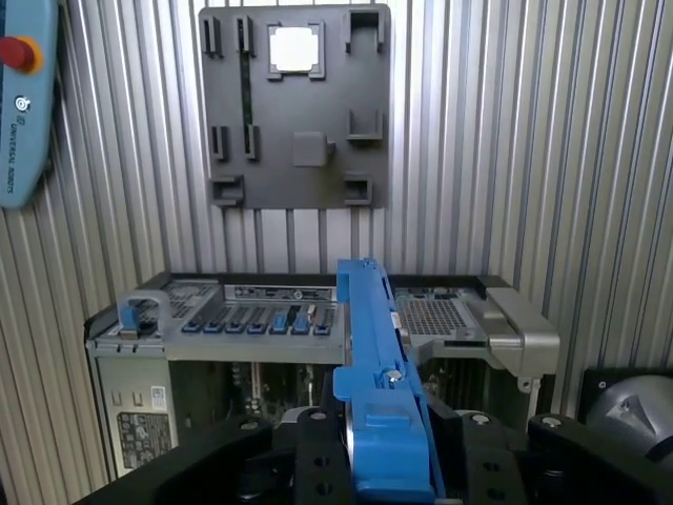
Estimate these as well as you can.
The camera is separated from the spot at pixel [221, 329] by 0.384m.
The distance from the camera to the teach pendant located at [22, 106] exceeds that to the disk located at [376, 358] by 0.302m.
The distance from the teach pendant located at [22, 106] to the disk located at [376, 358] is 0.506m.
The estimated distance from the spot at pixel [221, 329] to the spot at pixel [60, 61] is 0.363m.
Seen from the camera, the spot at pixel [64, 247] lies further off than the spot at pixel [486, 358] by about 0.143m.
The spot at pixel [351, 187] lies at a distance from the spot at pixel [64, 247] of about 0.364m.
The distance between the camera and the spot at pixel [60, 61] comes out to 0.465m.
